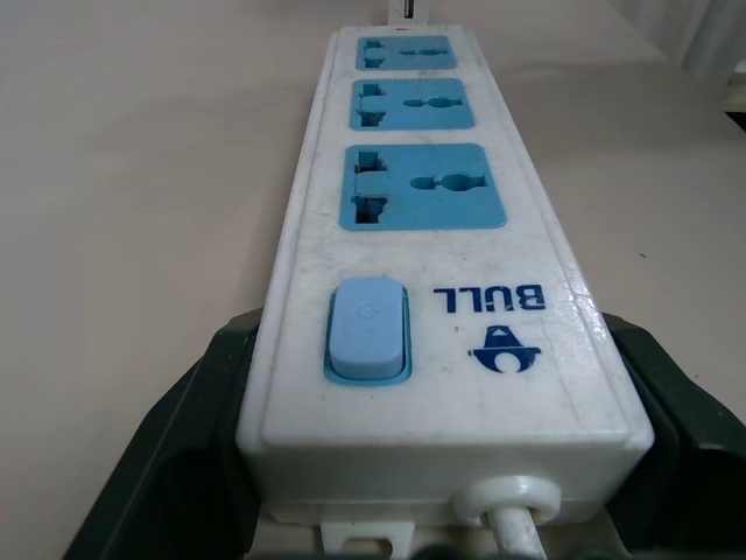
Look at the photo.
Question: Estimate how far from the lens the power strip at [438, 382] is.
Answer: 6.5 cm.

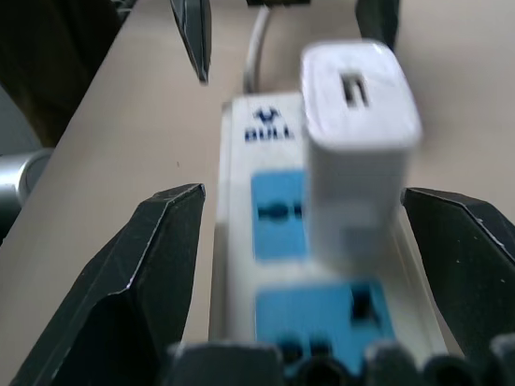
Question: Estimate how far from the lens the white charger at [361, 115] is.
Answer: 8.0 cm.

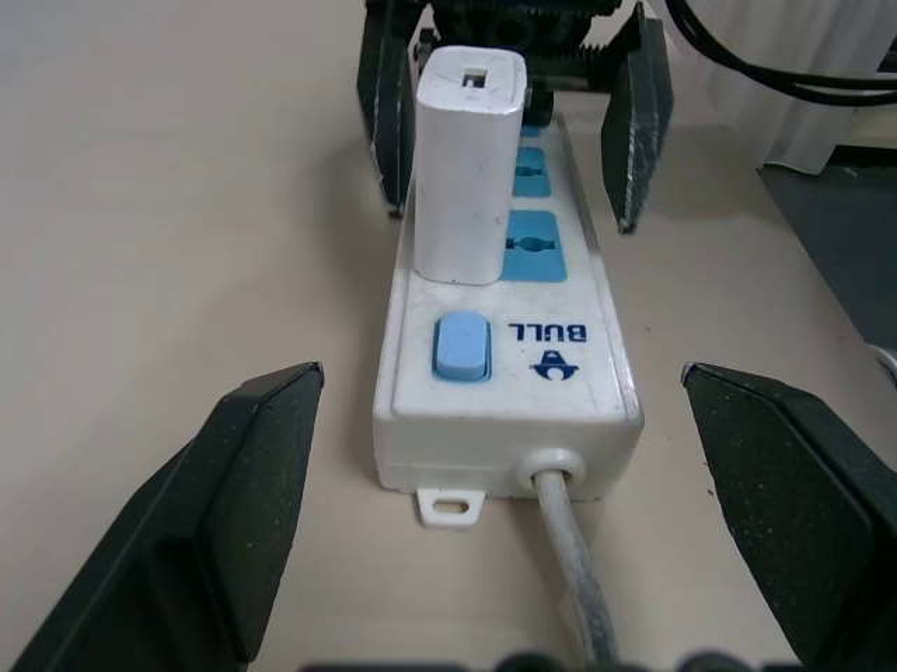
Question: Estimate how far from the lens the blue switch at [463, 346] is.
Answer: 11.8 cm.

